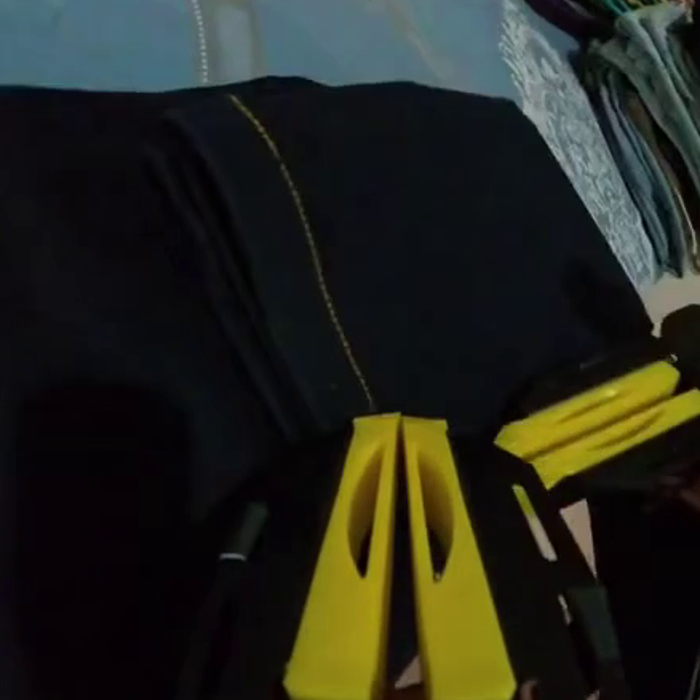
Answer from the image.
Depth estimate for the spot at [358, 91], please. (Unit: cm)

About 20.0 cm

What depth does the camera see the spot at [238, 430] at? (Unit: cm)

About 13.7 cm

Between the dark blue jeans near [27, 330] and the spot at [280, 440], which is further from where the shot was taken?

The spot at [280, 440]

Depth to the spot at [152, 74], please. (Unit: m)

About 0.165 m

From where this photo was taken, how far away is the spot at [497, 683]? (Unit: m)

About 0.051 m

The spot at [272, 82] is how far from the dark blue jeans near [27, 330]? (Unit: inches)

About 5.5 in

